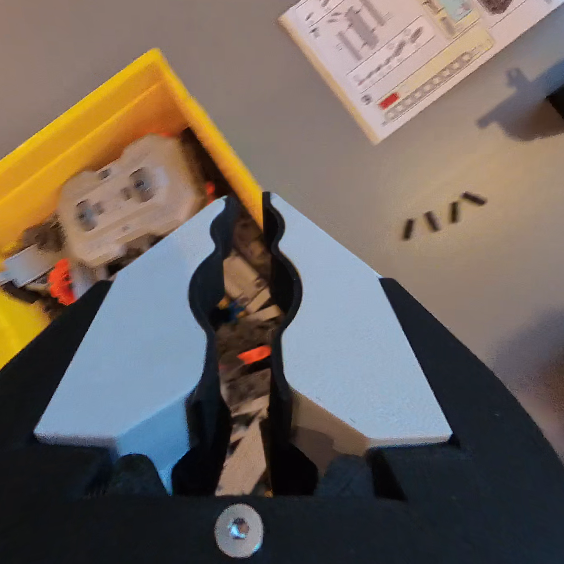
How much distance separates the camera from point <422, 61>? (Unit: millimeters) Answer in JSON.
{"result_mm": 308}
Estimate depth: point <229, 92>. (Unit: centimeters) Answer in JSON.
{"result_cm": 31.7}
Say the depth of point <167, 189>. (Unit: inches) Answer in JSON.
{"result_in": 9.9}
